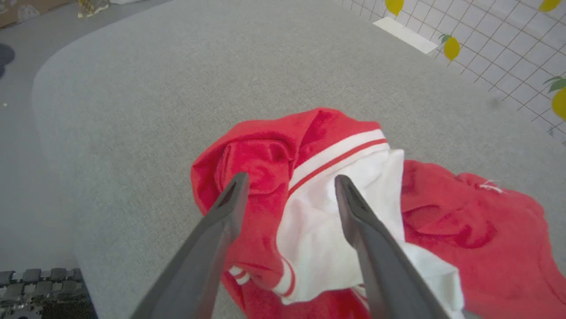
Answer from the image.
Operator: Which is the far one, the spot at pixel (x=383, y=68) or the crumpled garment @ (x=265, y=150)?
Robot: The spot at pixel (x=383, y=68)
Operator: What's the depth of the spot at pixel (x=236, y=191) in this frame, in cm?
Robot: Roughly 8.9 centimeters
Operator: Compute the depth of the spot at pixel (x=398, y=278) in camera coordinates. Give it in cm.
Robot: Roughly 5.9 centimeters
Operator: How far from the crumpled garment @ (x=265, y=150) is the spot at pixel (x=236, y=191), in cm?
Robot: Roughly 5.0 centimeters
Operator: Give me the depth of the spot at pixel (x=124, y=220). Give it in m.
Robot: Roughly 0.178 meters
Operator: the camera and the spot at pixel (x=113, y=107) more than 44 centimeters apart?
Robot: No
